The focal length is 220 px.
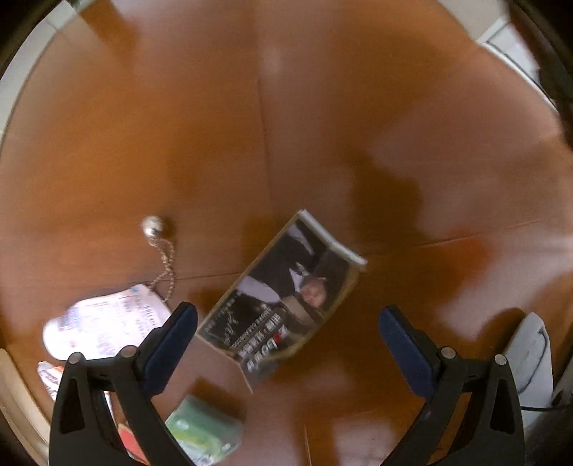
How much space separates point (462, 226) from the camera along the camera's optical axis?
0.374 ft

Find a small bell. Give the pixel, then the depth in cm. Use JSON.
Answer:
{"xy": [153, 227], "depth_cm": 12.0}

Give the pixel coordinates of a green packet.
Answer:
[204, 427]

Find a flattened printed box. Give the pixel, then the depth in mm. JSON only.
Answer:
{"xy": [283, 301], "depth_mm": 118}

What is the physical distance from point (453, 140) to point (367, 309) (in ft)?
0.465

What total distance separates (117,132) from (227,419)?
244 millimetres

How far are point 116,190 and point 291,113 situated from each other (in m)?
0.136

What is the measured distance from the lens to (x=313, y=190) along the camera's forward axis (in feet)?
0.386

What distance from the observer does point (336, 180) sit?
0.385ft

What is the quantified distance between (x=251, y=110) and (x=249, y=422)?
0.218m

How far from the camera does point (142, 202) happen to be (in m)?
0.121

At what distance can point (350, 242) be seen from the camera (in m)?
0.117

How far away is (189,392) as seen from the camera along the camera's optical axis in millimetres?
119

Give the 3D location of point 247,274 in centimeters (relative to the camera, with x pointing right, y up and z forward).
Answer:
(-2.2, -1.8, 11.9)

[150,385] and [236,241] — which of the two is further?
[236,241]

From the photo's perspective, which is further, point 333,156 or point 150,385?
point 333,156

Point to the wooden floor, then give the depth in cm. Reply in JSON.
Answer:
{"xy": [251, 125], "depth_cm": 11.9}

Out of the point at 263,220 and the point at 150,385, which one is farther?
the point at 263,220

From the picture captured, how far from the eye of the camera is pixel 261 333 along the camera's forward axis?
11.8 centimetres

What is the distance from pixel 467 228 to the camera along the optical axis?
0.373ft

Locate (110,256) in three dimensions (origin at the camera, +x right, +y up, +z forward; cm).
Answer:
(-13.0, -1.1, 12.1)

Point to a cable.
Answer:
[530, 362]

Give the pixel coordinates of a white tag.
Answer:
[104,326]
